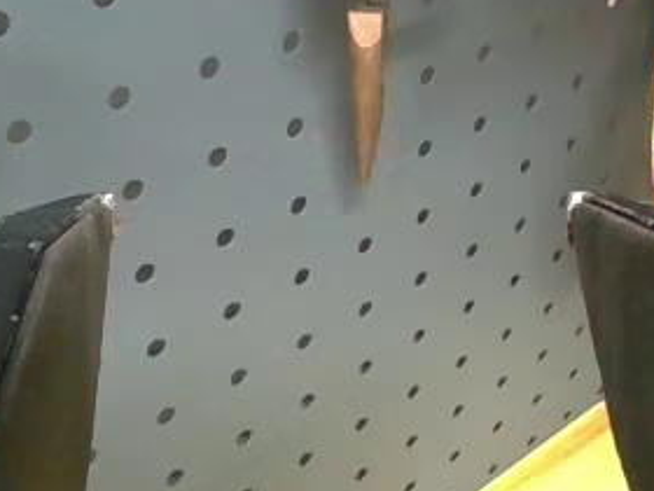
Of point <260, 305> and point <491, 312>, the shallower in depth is point <260, 305>.
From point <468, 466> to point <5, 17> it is 11 in.
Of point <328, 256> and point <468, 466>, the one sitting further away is point <468, 466>.
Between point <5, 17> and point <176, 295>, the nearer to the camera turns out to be point <5, 17>.
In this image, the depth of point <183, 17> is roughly 8 in.
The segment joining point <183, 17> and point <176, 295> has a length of 3 in.
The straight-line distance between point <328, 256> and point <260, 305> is 1 in.
